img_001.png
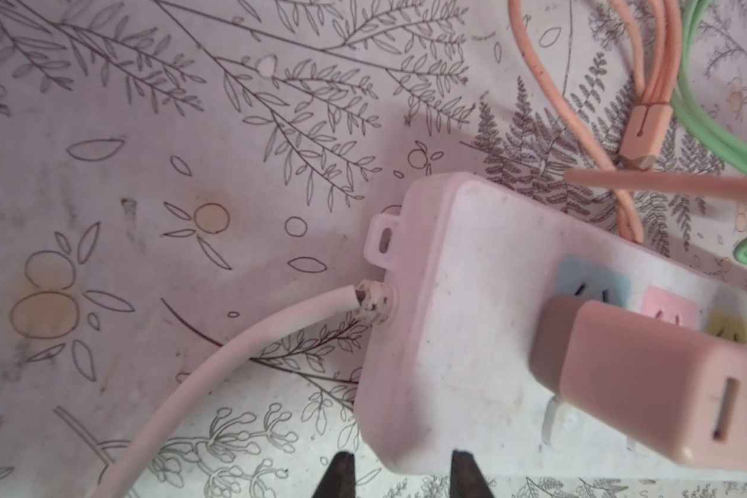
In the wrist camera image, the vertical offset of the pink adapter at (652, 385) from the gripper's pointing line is 1 in up.
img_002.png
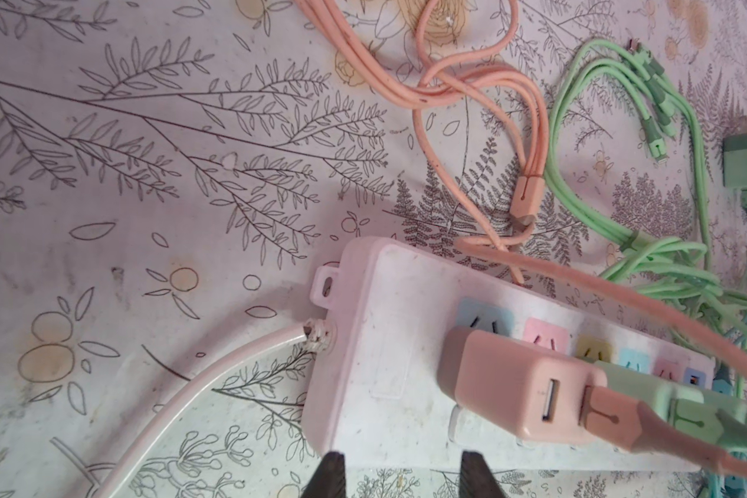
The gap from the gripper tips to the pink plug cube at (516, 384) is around 2 in.
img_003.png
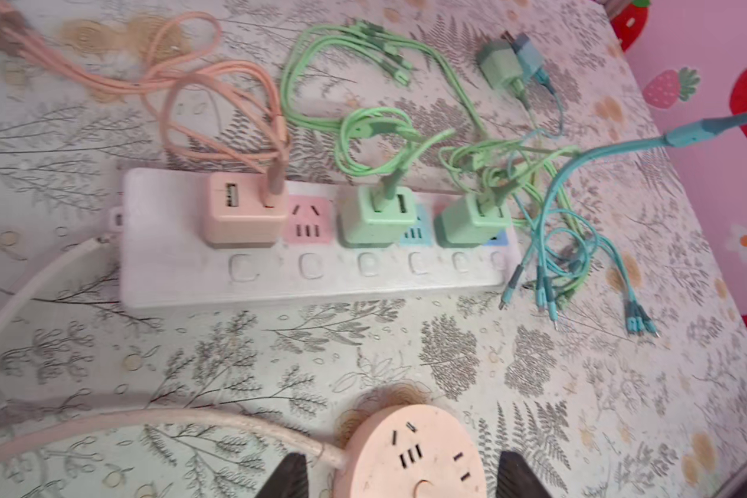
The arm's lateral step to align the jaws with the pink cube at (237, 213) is 3 in left.
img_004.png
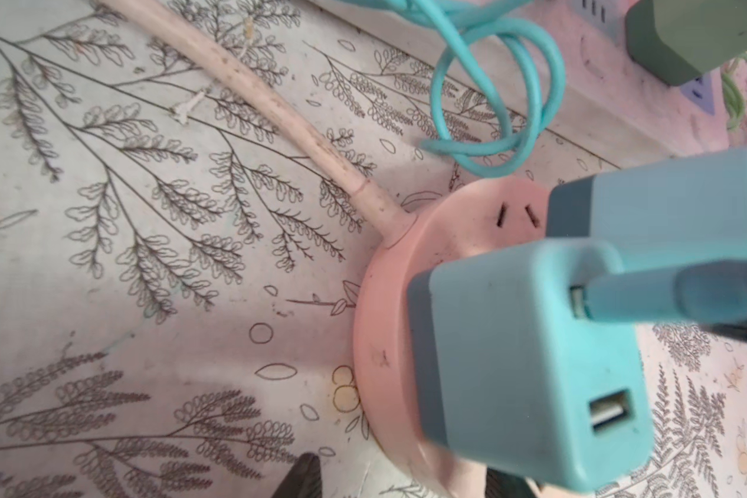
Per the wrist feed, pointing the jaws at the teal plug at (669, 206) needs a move up.
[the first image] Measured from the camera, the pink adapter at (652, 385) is 3 in away.
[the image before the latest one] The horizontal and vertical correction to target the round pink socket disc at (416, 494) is 0 in right and 6 in down.
